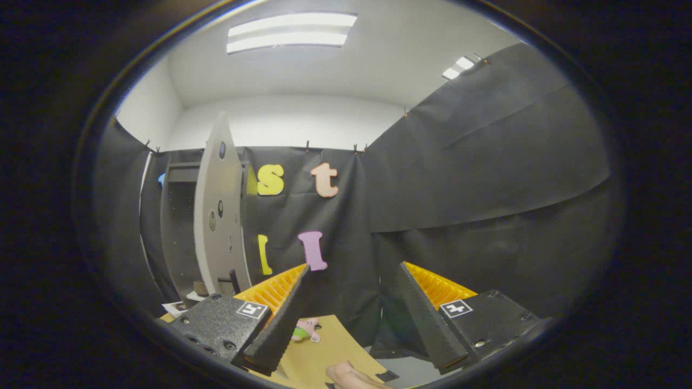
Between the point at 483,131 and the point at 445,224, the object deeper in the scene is the point at 445,224.
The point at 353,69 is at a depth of 1.370m.
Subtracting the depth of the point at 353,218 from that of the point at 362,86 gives 0.472m.
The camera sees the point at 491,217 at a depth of 0.447m.
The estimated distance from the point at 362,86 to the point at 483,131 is 1.758m.
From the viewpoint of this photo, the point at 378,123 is 1.726m away.
